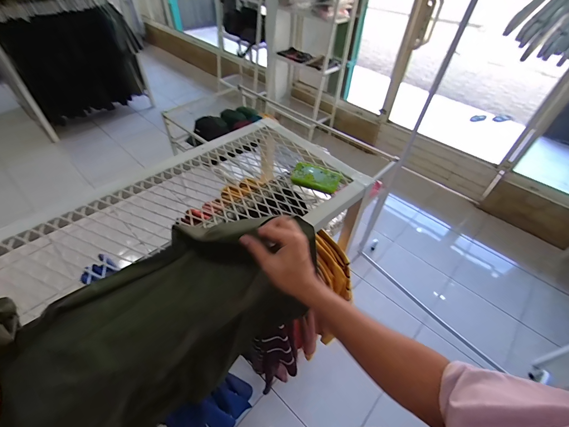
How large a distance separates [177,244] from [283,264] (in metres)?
0.22

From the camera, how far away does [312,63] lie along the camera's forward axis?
2350 mm

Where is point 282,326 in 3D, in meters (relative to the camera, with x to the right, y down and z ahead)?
(-0.005, 0.289, 0.722)

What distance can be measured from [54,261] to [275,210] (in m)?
0.42

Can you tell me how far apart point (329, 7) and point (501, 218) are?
2.01 m

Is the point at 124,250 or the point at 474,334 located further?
the point at 474,334

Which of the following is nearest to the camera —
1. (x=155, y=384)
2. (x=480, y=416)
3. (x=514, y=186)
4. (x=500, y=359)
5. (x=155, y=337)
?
(x=480, y=416)

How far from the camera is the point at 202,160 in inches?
28.66

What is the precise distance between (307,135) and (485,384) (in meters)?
2.44

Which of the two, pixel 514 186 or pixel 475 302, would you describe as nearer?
pixel 475 302

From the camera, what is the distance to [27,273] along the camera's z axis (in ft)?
1.61

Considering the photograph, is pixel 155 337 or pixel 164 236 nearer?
pixel 155 337

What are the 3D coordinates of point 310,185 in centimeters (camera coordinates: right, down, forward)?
(5.9, -6.4, 64.4)

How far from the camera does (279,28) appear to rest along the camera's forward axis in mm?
2456

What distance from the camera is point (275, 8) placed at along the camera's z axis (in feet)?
7.63

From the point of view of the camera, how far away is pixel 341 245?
33.04 inches

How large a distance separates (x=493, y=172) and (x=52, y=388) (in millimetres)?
2576

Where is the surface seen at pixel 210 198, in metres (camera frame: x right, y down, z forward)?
(-0.166, -0.034, 0.635)

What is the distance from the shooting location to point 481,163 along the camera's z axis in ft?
6.91

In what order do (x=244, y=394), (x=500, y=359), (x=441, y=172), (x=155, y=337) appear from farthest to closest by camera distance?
(x=441, y=172), (x=500, y=359), (x=244, y=394), (x=155, y=337)

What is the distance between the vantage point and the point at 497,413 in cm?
27.8

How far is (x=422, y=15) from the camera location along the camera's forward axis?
5.949 ft

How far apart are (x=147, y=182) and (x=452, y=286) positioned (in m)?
1.89
